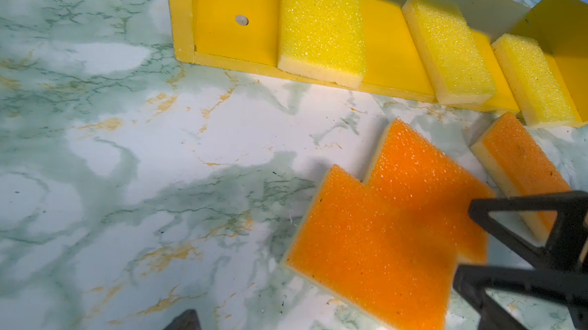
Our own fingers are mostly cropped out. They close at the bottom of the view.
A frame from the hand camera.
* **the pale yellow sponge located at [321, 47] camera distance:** 22 cm
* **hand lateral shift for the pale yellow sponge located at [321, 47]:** left by 1 cm
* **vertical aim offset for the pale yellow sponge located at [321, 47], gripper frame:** up by 6 cm
